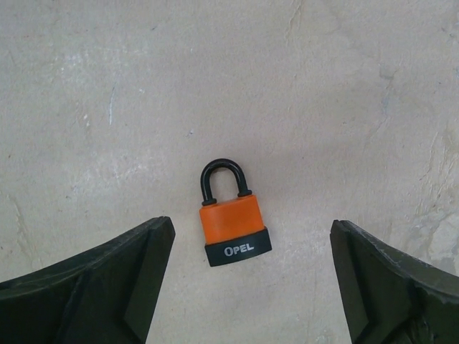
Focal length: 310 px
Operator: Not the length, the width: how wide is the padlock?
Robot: 1.6 inches
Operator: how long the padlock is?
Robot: 2.9 inches
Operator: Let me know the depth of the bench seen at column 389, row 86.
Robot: 9.5 inches
